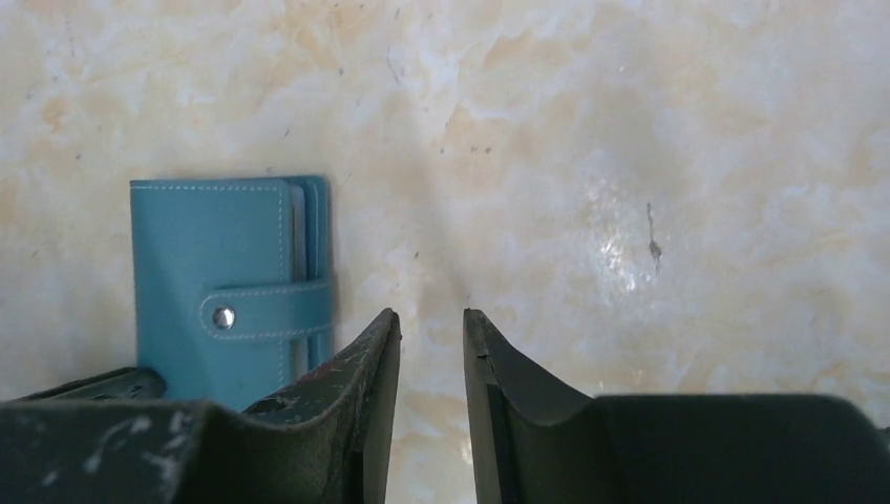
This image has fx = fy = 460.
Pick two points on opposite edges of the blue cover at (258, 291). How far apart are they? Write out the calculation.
True size ≈ 8.3 cm
Edges: (136, 297), (331, 289)
Apparent size = sqrt((331 - 136)^2 + (297 - 289)^2) = 195 px
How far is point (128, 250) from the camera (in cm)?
19.9
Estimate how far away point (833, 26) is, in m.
0.165
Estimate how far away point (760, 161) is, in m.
0.169
